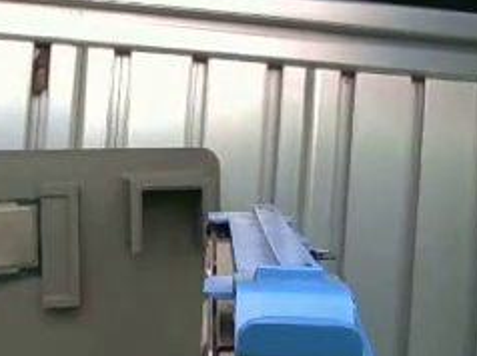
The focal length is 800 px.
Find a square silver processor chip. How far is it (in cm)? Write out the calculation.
Pixel: (3, 231)
Edge pixels: (3, 203), (3, 275)
Size in the image = 275 - 203 = 72 px
Actual size ~ 3.4 cm
Depth = focal length * actual size / size in the image = 800 * 3.4 / 72 = 37.8 cm
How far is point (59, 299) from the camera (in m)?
0.38
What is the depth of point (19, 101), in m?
0.40
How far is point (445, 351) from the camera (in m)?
0.43
